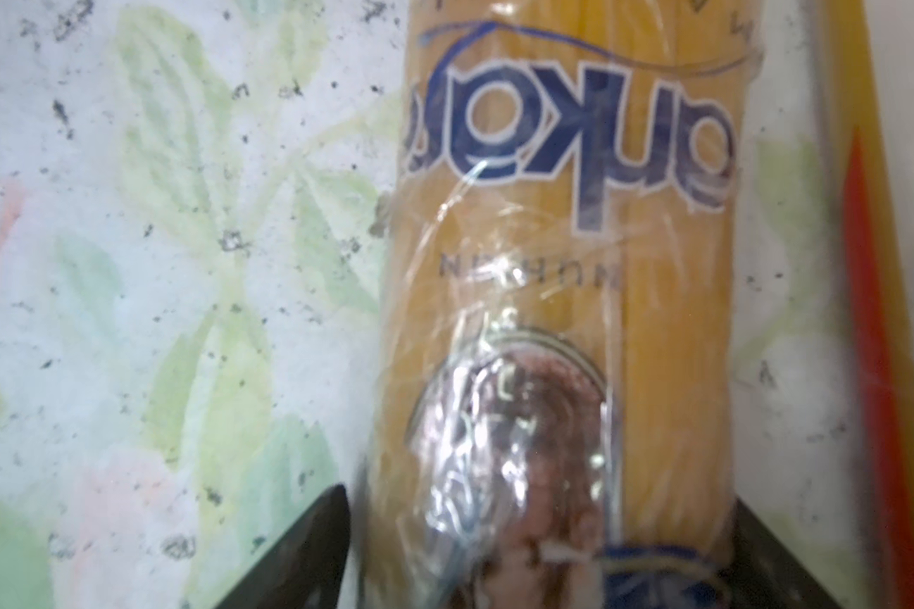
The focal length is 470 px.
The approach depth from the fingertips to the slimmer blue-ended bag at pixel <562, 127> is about 0.7 cm.
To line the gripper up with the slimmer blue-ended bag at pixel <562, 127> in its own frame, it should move 0.7 cm right and 7.1 cm up.
